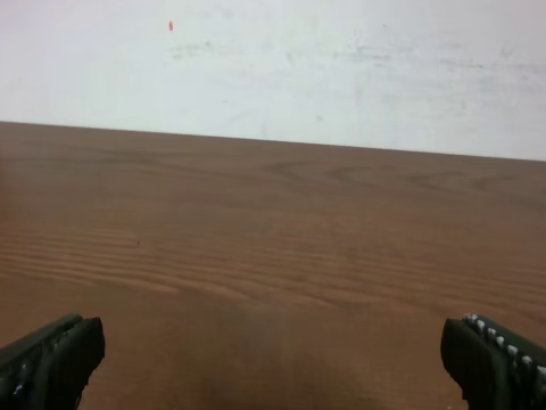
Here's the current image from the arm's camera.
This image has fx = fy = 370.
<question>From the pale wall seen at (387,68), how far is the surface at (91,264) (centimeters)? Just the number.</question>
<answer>46.8</answer>
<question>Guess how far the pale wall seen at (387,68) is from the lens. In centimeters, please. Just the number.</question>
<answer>54.2</answer>
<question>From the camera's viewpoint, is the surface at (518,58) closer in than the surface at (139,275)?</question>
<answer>no</answer>
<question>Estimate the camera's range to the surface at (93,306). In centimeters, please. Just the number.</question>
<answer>30.6</answer>
